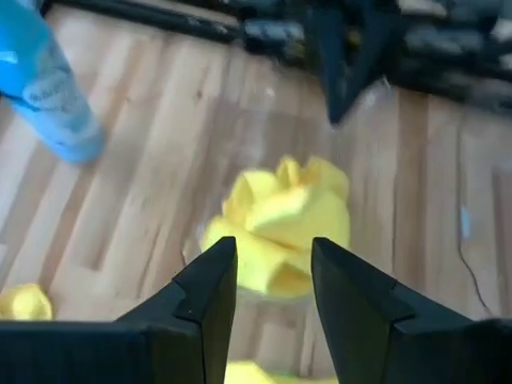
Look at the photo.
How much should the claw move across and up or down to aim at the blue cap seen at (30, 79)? Go 0.176 meters left and 0.049 meters up.
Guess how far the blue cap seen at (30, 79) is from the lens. Somewhere near 0.261 meters.
